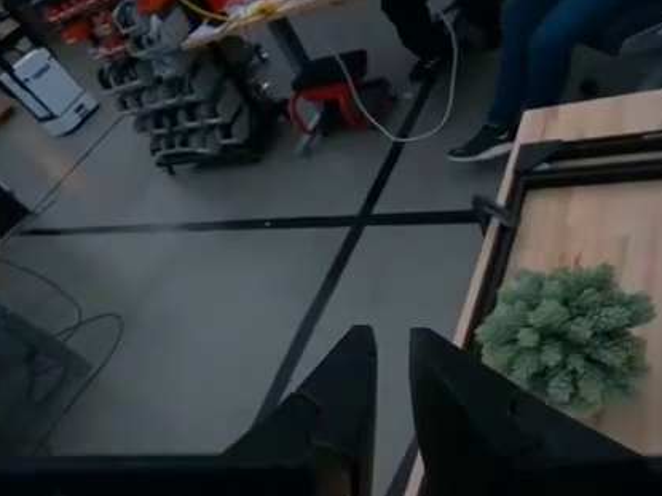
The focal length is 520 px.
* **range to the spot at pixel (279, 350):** 2.00 m
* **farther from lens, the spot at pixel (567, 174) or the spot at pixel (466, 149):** The spot at pixel (466, 149)
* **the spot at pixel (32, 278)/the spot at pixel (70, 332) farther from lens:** The spot at pixel (32, 278)
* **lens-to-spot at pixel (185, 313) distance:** 2.47 m
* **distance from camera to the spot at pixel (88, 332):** 2.75 m
